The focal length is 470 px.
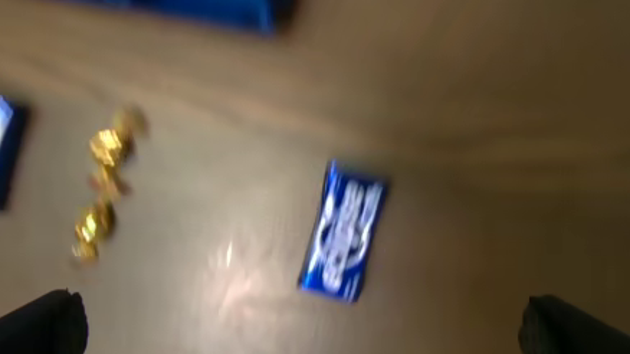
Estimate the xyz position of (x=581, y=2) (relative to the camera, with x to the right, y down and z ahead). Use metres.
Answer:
(0.173, -0.113, 0.300)

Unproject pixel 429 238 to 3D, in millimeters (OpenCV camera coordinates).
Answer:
(73, 39, 303)

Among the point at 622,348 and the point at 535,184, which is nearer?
the point at 622,348

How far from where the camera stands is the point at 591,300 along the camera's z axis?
29.8 cm

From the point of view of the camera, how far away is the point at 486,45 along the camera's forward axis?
11.94 inches

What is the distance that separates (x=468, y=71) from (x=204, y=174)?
0.18 meters

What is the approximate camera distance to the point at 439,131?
0.30 meters

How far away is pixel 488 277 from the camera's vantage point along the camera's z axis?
301 mm

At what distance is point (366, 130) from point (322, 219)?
0.218ft

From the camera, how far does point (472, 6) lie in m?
0.30

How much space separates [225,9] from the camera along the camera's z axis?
0.31 meters

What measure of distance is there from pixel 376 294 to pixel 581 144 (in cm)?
16.2

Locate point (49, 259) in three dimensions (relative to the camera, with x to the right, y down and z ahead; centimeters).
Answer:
(-17.8, 5.5, 31.5)

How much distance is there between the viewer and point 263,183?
1.015ft

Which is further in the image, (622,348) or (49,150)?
(49,150)

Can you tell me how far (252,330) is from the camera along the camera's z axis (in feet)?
1.01

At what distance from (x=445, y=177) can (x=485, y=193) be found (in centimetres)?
2.7

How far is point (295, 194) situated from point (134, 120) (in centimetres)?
12.0

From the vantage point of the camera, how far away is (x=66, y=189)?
1.036ft

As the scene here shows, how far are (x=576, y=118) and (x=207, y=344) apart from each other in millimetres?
277
